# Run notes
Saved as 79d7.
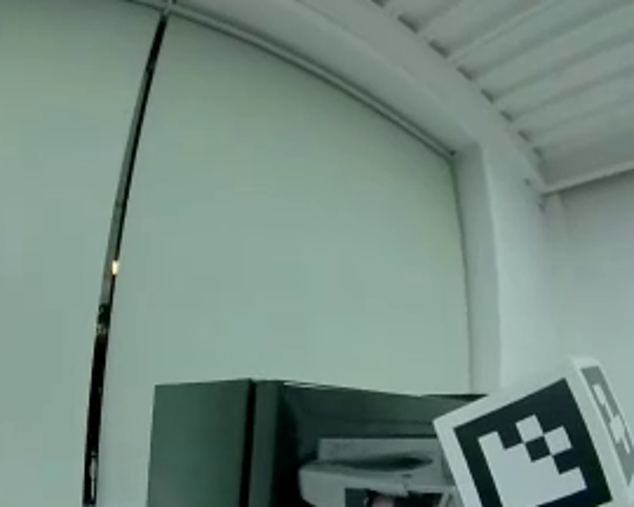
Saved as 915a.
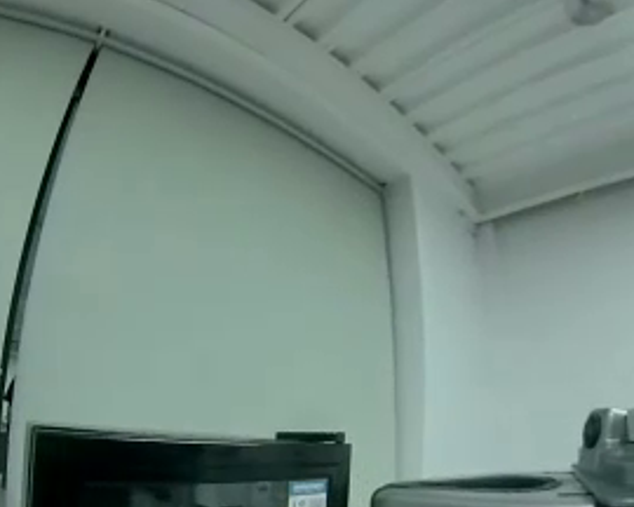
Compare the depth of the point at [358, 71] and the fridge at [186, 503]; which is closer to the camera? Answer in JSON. {"estimate": "fridge at [186, 503]"}
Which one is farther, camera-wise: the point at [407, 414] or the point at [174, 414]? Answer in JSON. {"estimate": "point at [407, 414]"}
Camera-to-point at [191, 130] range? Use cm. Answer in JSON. {"estimate_cm": 147}
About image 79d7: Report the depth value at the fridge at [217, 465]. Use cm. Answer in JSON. {"estimate_cm": 26}
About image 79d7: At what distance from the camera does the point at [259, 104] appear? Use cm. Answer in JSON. {"estimate_cm": 147}
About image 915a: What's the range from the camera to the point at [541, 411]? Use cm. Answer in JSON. {"estimate_cm": 205}
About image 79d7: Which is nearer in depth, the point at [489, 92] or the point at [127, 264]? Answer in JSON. {"estimate": "point at [127, 264]"}
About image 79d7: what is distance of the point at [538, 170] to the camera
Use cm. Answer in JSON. {"estimate_cm": 262}
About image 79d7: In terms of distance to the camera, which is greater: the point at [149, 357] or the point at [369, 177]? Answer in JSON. {"estimate": "point at [369, 177]"}
